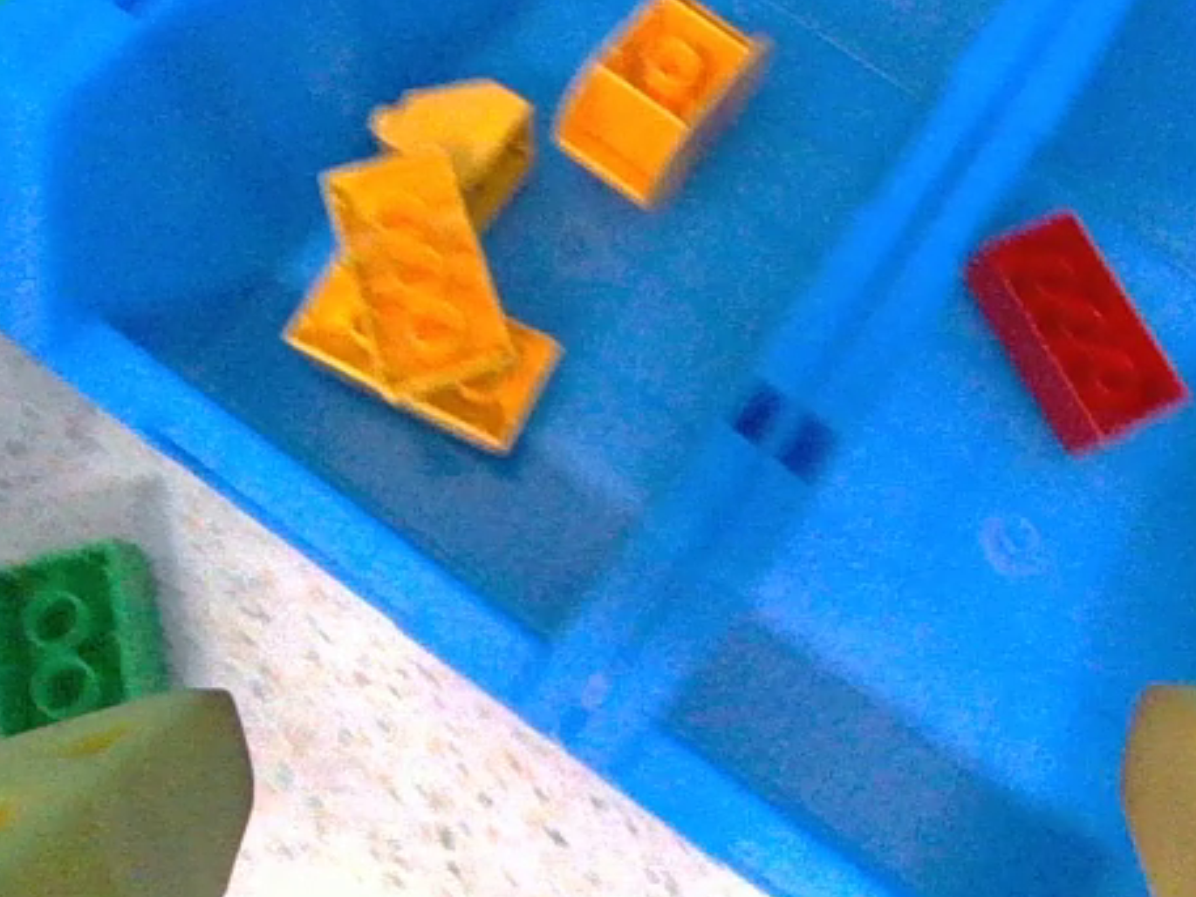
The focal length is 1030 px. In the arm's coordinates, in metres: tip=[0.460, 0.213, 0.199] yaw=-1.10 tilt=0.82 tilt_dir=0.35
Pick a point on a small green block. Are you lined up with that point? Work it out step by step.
Small green block: pixel (74, 644)
Where the gripper would land if it went straight down: (608, 738)
Error right in the image ≈ -0.124 m
Error up in the image ≈ 0.021 m
Image right, in the arm's axes = (cos(yaw), sin(yaw)) = (cos(-1.10), sin(-1.10)) = (0.454, -0.891)
Image up, in the arm's axes = (-sin(yaw), cos(yaw)) = (0.891, 0.454)
Move = error right × image right + error up × image up = -0.124 × (0.454, -0.891) + 0.021 × (0.891, 0.454) = (-0.038, 0.120) m
New position = tip + move = (0.460, 0.213) + (-0.038, 0.120) = (0.422, 0.333) m
Distance to move = √((-0.038)² + 0.120²) = 0.126 m
Lined up (within 0.02 m)? 0.126 ≥ 0.02, so no
